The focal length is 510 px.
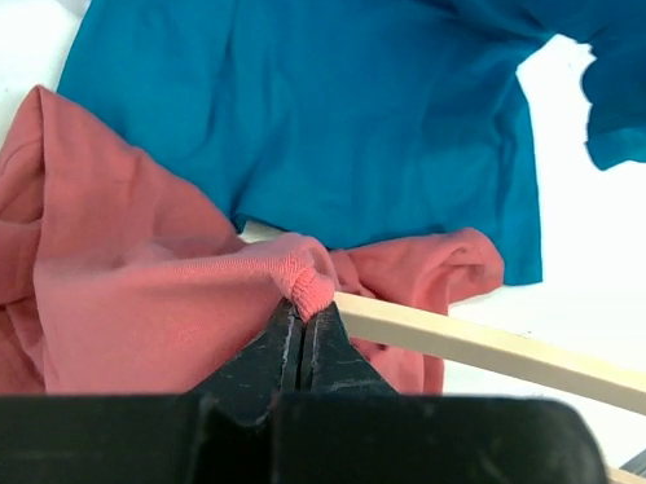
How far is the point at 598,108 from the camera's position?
33.7 cm

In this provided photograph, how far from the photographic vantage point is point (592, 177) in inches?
19.09

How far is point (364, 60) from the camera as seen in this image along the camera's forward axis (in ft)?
1.292

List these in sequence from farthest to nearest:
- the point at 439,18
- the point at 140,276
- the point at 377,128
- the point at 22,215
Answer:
the point at 439,18, the point at 377,128, the point at 22,215, the point at 140,276

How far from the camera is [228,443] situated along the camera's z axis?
0.144 feet

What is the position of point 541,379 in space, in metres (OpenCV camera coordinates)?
(0.065, 0.041, 0.147)

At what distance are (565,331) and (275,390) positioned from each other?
440 millimetres

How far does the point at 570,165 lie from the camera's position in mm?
476

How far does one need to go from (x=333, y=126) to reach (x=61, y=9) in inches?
7.56

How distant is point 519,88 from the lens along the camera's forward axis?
44.8 cm

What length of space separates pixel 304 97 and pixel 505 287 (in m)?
0.232

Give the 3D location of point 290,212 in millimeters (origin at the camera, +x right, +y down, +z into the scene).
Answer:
(-22, -19, 344)

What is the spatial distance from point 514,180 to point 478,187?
0.037 metres

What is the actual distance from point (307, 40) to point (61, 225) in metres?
0.222

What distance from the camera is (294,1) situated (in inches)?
14.93

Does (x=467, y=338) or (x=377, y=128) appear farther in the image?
(x=377, y=128)

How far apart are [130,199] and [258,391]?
22.9 centimetres

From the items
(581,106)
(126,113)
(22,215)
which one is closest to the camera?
(22,215)

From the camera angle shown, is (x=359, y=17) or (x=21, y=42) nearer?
(x=21, y=42)

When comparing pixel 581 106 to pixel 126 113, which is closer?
pixel 126 113

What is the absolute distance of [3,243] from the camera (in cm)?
25.4

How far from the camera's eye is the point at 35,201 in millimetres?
281

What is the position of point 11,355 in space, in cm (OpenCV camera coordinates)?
(-16.5, 6.0, 26.7)
